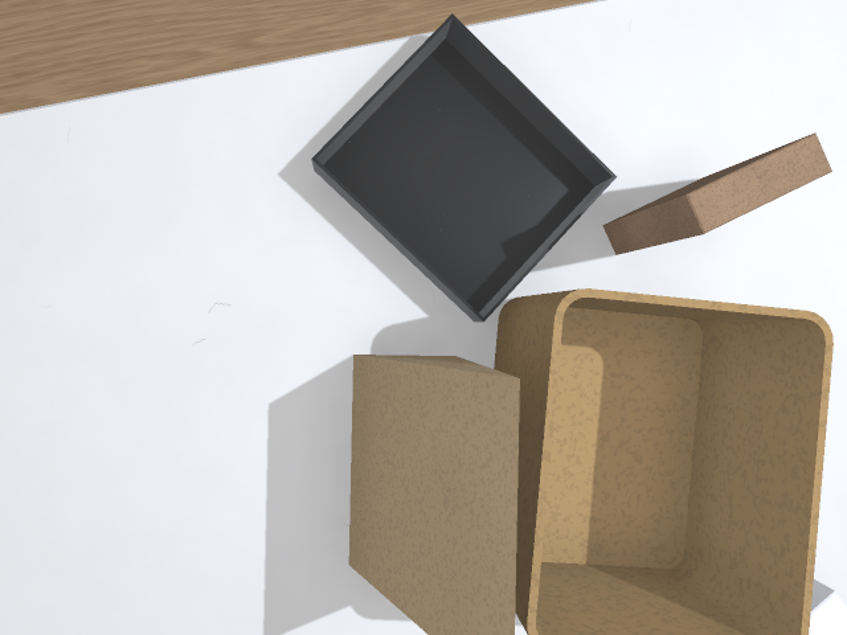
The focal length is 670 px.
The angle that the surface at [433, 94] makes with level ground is 0 degrees.
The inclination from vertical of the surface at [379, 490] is 22 degrees.
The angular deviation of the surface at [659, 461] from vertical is 90 degrees.
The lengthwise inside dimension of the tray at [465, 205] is 13.0 centimeters.
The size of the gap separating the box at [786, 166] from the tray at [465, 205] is 1.9 centimeters.
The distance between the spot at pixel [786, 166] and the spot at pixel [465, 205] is 17.4 centimeters.
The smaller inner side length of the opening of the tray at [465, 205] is 11.3 centimeters.
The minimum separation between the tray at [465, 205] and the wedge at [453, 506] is 2.4 centimeters.
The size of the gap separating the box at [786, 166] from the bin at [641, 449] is 3.2 centimeters.
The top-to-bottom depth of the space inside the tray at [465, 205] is 2.8 centimeters.
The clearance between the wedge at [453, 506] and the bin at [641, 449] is 1.6 centimeters.
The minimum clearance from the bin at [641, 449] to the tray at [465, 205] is 0.7 centimeters.
